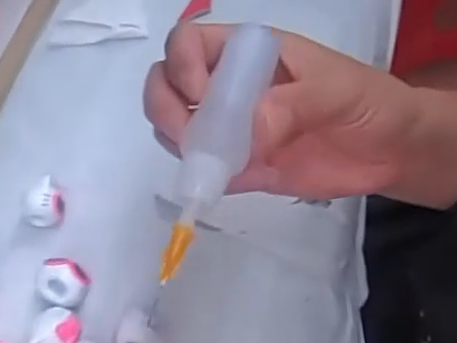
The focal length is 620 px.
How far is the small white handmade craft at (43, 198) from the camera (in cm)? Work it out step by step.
Edge pixels: (46, 174), (46, 228)
True size ≈ 2.8 cm
Size in the image = 228 − 174 = 54 px
Distance = focal length × true size / size in the image = 620 × 2.8 / 54 = 32.1 cm
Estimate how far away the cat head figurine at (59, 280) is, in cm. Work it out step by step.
Edge pixels: (36, 283), (90, 283)
True size ≈ 2.6 cm
Size in the image = 90 − 36 = 54 px
Distance = focal length × true size / size in the image = 620 × 2.6 / 54 = 29.9 cm
